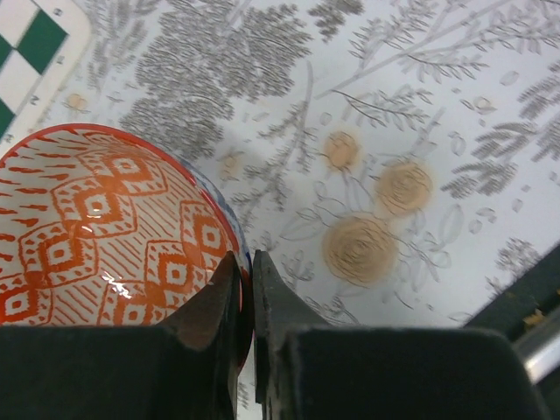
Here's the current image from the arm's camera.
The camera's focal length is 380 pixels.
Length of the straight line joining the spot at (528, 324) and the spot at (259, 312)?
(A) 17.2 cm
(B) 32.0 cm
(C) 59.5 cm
(A)
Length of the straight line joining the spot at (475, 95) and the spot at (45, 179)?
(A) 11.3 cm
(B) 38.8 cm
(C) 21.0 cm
(C)
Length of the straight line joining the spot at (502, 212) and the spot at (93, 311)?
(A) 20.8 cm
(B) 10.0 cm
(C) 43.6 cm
(A)
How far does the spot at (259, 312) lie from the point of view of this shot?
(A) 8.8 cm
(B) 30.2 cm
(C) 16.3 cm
(A)
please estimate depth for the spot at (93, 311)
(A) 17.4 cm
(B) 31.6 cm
(A)
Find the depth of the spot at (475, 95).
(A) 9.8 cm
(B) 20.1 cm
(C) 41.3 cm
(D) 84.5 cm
(B)
